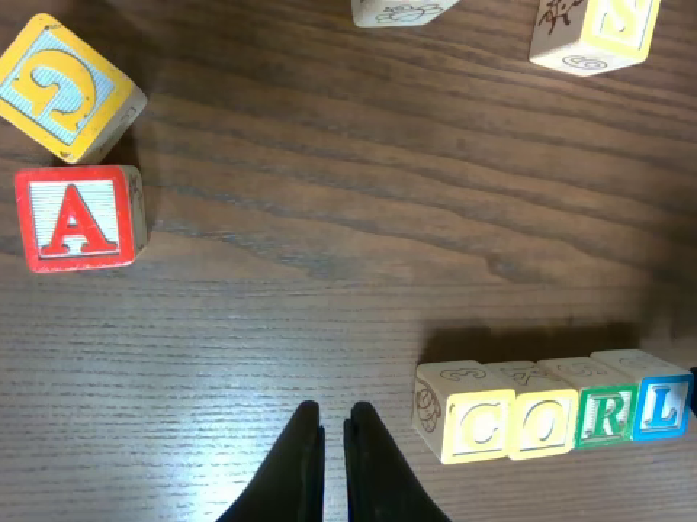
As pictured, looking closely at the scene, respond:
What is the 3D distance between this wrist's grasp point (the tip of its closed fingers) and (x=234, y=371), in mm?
102

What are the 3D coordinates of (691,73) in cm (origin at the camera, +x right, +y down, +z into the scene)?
(15.7, -8.6, 21.9)

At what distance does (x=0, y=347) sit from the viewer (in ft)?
0.532

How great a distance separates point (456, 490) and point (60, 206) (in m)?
0.208

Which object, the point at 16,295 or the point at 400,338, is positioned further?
the point at 400,338

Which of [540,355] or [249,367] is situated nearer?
[249,367]

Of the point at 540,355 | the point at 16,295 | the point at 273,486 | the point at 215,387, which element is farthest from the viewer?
the point at 540,355

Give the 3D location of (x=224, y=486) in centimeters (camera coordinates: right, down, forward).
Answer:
(-5.2, 9.5, 19.5)

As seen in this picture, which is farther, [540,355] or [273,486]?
[540,355]

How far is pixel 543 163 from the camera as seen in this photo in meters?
0.207

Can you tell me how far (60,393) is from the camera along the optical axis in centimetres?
17.0

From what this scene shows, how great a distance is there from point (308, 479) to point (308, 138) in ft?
0.440

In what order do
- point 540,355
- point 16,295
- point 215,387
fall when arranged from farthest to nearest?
point 540,355 > point 215,387 > point 16,295

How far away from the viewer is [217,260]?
17.7cm

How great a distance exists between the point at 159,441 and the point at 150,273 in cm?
6.8

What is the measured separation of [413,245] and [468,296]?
36 millimetres

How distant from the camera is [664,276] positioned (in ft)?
0.779

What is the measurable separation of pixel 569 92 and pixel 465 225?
0.240ft

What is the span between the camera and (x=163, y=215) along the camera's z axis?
0.554 feet

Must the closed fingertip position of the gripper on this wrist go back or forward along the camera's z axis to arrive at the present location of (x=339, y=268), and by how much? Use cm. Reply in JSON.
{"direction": "forward", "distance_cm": 9.6}

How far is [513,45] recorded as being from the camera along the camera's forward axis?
0.193m

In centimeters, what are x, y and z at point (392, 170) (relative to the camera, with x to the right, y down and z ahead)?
(1.7, -3.6, 18.9)

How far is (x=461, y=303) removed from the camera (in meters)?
0.209

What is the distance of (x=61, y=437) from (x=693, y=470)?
1.056 ft

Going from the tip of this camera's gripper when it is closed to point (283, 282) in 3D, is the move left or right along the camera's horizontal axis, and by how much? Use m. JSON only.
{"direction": "left", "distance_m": 0.021}

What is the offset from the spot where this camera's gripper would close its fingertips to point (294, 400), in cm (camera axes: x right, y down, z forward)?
(-1.8, 2.5, 10.1)

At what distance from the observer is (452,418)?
183mm
